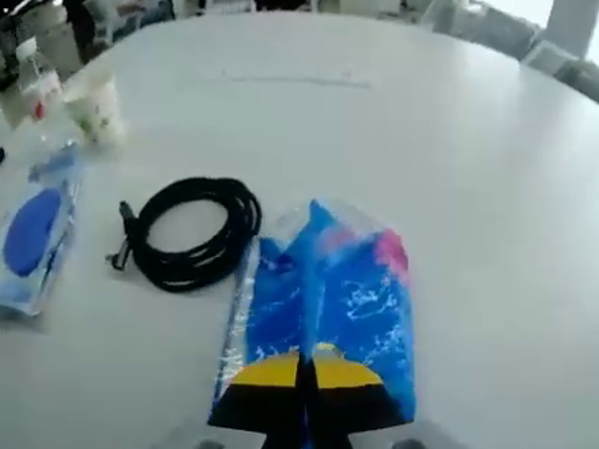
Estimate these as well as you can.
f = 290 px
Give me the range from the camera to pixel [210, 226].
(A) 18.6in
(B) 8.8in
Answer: (B) 8.8in
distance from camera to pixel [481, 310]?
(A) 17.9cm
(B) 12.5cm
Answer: (A) 17.9cm
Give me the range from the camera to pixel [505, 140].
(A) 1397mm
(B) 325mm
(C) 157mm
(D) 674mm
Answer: (B) 325mm
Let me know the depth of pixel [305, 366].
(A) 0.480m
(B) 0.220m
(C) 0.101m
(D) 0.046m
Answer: (C) 0.101m
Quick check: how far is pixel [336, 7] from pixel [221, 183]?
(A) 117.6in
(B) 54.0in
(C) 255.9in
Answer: (A) 117.6in
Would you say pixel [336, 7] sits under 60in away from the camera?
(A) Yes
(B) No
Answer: (B) No
